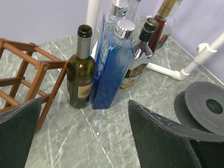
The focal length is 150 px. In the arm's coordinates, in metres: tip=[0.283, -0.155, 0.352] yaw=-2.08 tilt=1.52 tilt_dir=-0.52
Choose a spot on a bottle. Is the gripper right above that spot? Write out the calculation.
Bottle: pixel (84, 102)
Where the gripper would land: (74, 161)
Error right in the image ≈ 0.019 m
Error up in the image ≈ 0.158 m
Image right, in the arm's axes = (cos(yaw), sin(yaw)) = (cos(-2.08), sin(-2.08)) = (-0.487, -0.873)
Image up, in the arm's axes = (-sin(yaw), cos(yaw)) = (0.873, -0.487)
Move = error right · image right + error up · image up = 0.019 · (-0.487, -0.873) + 0.158 · (0.873, -0.487) = (0.129, -0.094) m
New position = tip + move = (0.283, -0.155) + (0.129, -0.094) = (0.412, -0.249) m
Distance to move = √(0.129² + (-0.094)²) = 0.160 m
Lined up (within 0.02 m)? 0.160 ≥ 0.02, so no
